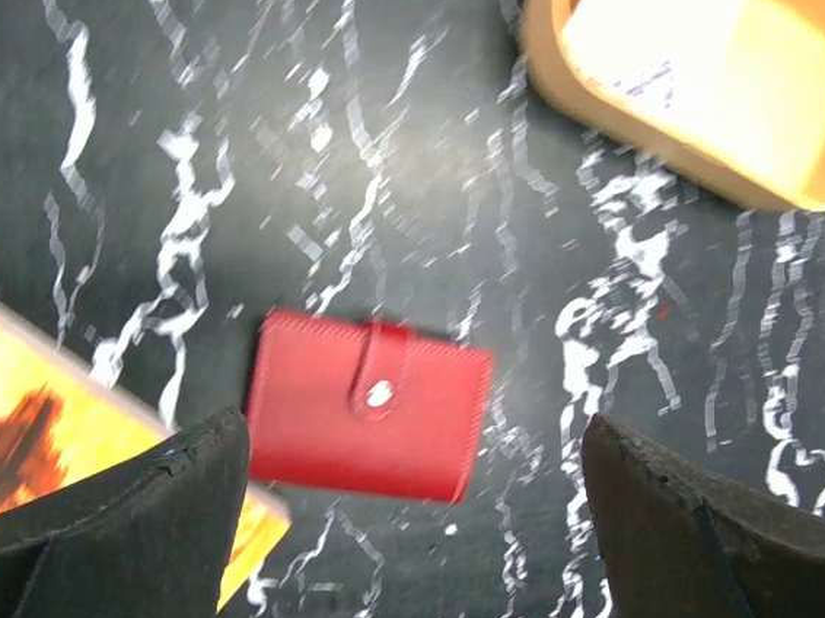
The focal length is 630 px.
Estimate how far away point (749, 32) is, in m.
0.311
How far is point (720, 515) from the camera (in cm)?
8.4
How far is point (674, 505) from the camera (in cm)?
9.5
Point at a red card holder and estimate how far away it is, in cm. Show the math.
Position in the image: (368, 391)
Edges: (250, 391), (482, 422)
Apparent size = √((482 − 250)² + (422 − 391)²) = 234 px
Actual size ≈ 10.4 cm
Distance from the camera = focal length × actual size ÷ apparent size = 630 × 10.4 ÷ 234 = 28.0 cm
